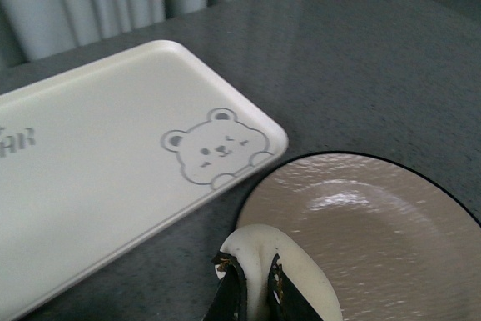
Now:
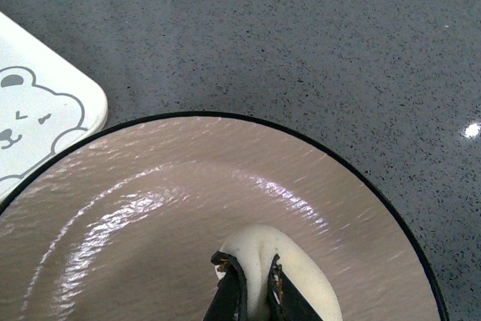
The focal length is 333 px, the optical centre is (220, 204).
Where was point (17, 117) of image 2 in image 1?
[227, 139]
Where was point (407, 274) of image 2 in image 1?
out of view
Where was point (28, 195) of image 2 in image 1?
[268, 182]
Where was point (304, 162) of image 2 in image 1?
[424, 192]
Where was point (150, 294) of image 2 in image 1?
[326, 251]
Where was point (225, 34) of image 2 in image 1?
[357, 105]
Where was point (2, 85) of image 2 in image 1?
[217, 118]
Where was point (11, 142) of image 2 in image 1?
[224, 153]
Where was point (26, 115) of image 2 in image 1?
[232, 139]
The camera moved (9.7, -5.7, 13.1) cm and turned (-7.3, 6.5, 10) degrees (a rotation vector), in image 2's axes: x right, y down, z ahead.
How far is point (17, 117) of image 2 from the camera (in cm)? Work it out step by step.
Match in image 1: (227, 139)
Lens distortion: small
With the camera's turn undone = (227, 139) rotated by (7.3, -6.5, -10) degrees = (173, 96)
Parallax in x = 173 - 17 = 156 px
Pixels from centre = 173 - 220 = -47 px
Depth = (focal length × move right - pixels from centre × move ahead) / parallax = (333 × 9.7 - (-47) × 13.1) / 156 = (3230.1 - (-615.7)) / 156 = 3845.8 / 156 = 24.7 cm
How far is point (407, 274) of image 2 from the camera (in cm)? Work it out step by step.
Match in image 1: out of view, so can't triangulate
Estimated depth ≈ 15.8 cm
